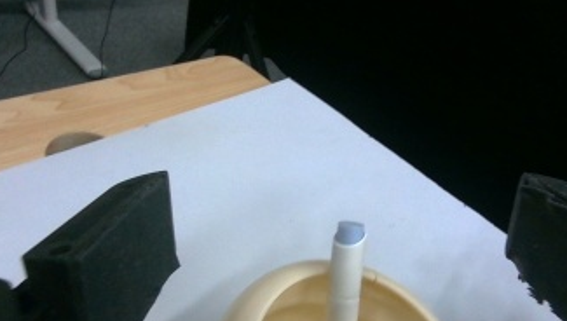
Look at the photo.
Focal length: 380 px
Input: Tell me the distance between the camera and the spot at pixel (295, 142). Round it.
Output: 38 centimetres
Input: How far is the spot at pixel (531, 248) from where the picture was taken? Round it.
Output: 8 centimetres
Input: Which of the spot at pixel (89, 252) and the spot at pixel (194, 267) is the camera farther from?
Output: The spot at pixel (194, 267)
Input: The spot at pixel (51, 67) — depth? Round it.
Output: 139 centimetres
Input: How far from the camera would you say the spot at pixel (286, 131) is? Round it.
Output: 39 centimetres
Input: Estimate the camera's range to the spot at pixel (142, 7). Round it.
Output: 193 centimetres
